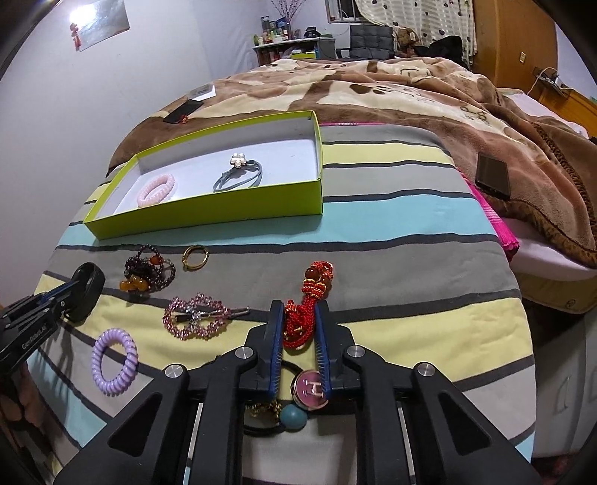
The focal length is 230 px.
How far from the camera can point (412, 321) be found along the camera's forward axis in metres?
0.112

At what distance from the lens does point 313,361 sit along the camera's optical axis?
4.29 inches

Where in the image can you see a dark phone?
(493,175)

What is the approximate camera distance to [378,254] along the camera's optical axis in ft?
0.472

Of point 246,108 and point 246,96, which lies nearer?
point 246,108

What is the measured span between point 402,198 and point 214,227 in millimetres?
159

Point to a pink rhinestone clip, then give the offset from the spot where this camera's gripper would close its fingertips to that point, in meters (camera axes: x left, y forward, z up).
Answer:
[196, 321], offset (0.062, -0.003, -0.007)

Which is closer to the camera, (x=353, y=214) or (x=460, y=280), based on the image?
(x=460, y=280)

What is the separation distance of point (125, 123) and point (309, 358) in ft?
5.551

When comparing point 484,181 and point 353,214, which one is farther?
point 484,181

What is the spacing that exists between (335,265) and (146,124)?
0.856 meters

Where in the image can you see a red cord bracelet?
(317, 276)

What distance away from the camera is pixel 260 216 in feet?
0.583

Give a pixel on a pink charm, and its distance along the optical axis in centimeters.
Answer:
[312,386], 9.4 centimeters

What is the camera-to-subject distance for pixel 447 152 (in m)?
0.225

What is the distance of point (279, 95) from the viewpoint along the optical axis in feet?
2.004

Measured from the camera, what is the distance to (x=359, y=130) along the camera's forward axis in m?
0.258

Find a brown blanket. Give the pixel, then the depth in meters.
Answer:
(373, 93), 0.528 meters

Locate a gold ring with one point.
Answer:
(195, 257)

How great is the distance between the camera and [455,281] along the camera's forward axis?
0.120 metres

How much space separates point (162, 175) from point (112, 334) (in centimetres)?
20.0

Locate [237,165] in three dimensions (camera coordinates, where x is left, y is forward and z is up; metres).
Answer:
(0.060, 0.214, 0.085)

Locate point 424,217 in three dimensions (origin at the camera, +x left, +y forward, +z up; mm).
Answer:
(-98, 157, 26)
